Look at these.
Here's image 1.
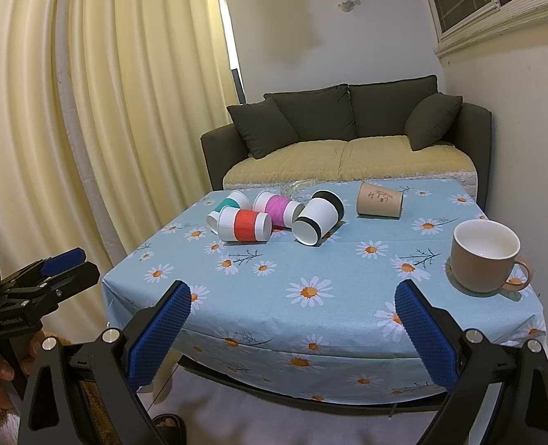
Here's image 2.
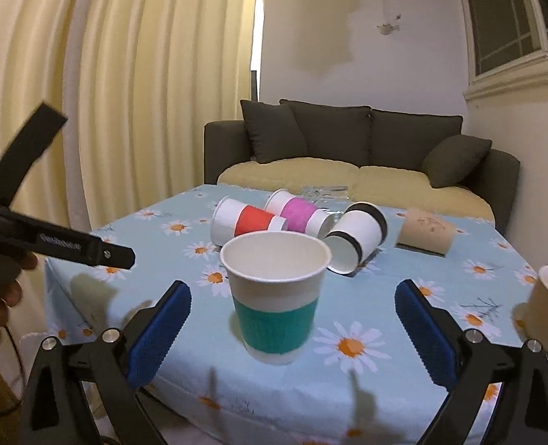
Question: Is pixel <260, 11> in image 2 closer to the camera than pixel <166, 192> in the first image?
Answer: No.

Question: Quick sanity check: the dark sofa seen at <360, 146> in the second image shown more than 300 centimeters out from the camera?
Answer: No.

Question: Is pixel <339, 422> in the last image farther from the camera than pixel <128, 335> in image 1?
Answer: Yes.

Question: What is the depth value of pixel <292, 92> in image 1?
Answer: 155.5 centimeters.

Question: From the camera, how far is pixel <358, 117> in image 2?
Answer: 124.3 centimeters.

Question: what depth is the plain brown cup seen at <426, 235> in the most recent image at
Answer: 32.9 centimeters.

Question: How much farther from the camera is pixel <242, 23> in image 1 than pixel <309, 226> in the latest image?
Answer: 106.2 centimeters.

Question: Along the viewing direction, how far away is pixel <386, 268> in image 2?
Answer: 31.1 centimeters.

